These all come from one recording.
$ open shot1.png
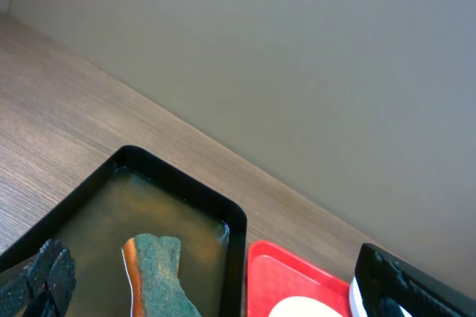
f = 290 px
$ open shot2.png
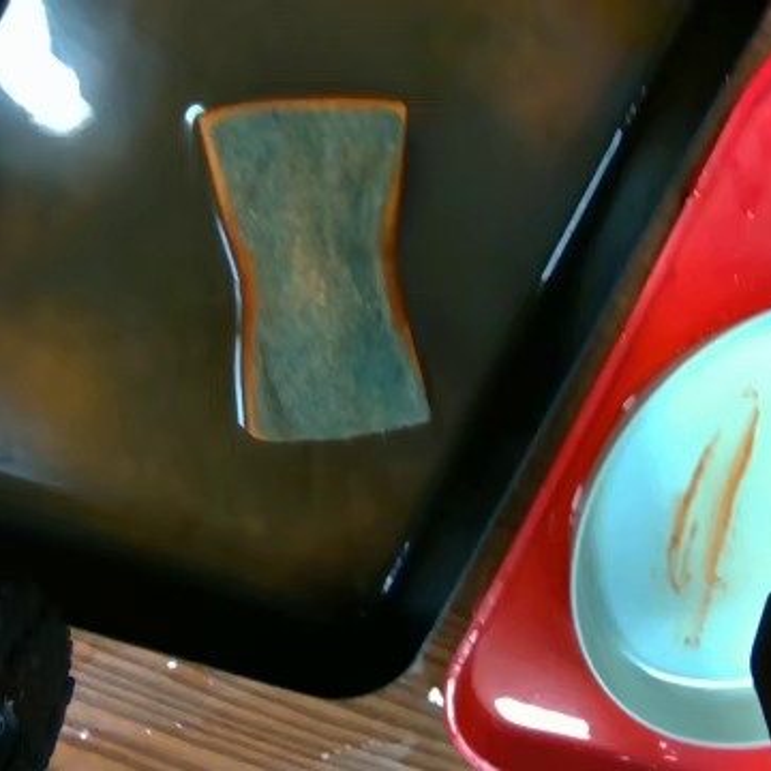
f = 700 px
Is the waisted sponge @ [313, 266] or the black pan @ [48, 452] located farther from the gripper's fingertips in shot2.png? The black pan.
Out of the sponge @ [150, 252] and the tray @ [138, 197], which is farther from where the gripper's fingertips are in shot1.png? The tray.
